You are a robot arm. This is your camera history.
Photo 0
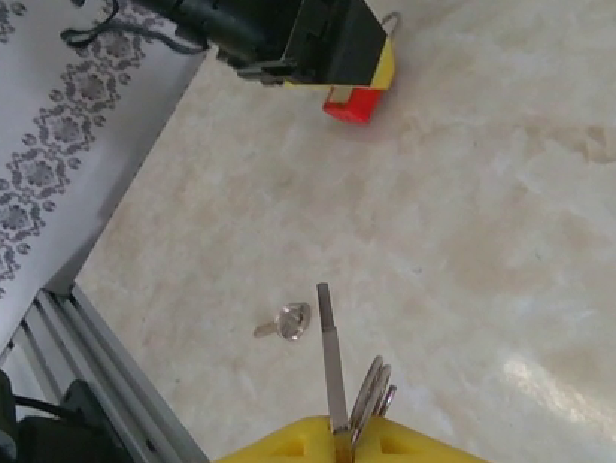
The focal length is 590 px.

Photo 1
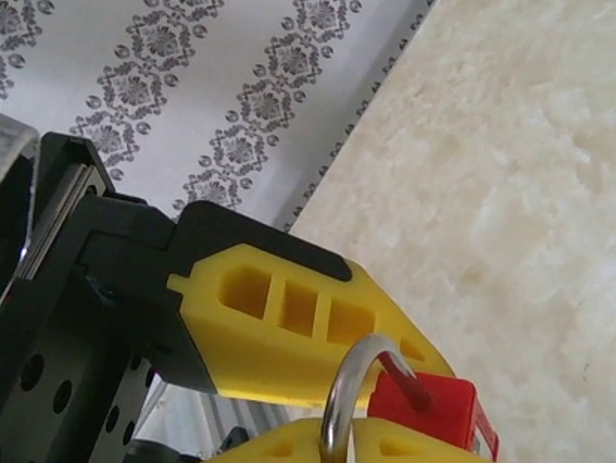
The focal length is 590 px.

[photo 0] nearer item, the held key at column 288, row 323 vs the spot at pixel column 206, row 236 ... The held key at column 288, row 323.
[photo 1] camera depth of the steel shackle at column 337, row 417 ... 8.2 centimetres.
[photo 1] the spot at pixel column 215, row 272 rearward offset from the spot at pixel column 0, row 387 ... 2.0 centimetres.
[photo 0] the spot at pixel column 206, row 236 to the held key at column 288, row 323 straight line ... 15.5 centimetres.
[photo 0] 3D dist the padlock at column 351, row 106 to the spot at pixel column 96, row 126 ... 42.8 centimetres.
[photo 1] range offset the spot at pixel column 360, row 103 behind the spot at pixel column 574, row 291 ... 37.9 centimetres.
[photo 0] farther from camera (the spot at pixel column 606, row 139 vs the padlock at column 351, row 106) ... The padlock at column 351, row 106.
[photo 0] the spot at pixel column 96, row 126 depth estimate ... 72.2 centimetres.
